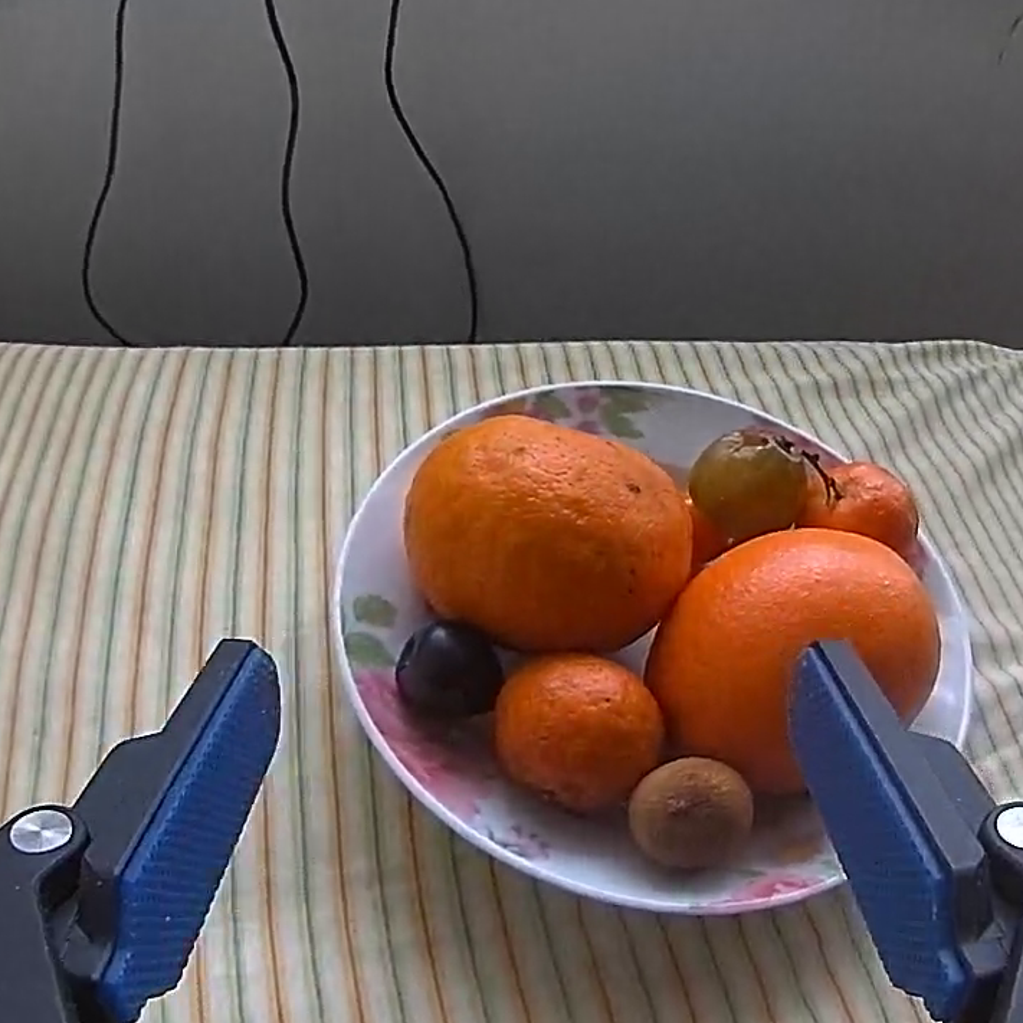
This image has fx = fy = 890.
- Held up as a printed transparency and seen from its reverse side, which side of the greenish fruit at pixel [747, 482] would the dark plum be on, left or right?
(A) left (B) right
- B
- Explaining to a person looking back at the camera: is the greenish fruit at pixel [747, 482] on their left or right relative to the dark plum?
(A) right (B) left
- B
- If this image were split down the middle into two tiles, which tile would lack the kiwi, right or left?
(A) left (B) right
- A
